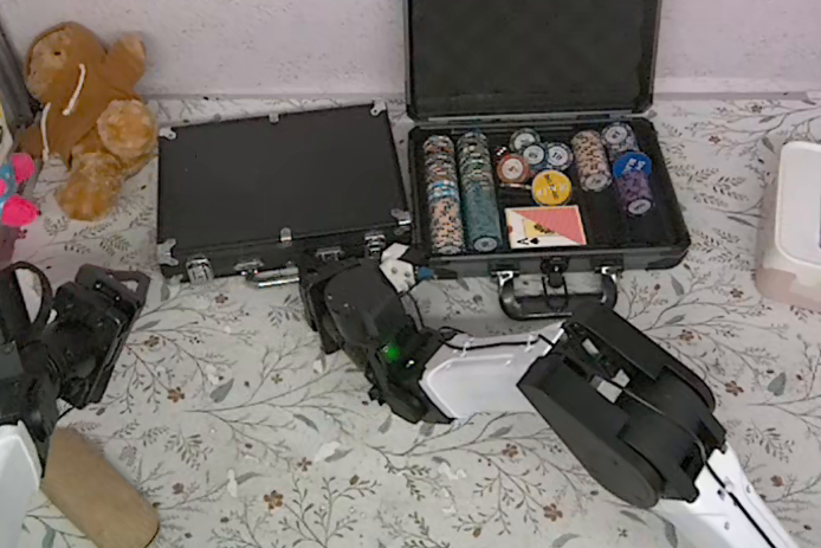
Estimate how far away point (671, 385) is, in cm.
64.0
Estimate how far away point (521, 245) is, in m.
1.056
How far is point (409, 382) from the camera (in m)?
0.802
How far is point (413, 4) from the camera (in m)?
1.091
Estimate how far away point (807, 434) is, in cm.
93.1
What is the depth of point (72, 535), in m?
0.856
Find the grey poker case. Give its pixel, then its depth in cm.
(541, 163), 113.7 cm
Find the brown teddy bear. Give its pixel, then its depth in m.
(95, 123), 1.012 m
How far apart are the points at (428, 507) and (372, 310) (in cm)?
22.2
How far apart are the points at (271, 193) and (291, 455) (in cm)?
31.2
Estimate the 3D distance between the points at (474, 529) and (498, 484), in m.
0.052
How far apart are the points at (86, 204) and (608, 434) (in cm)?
67.7
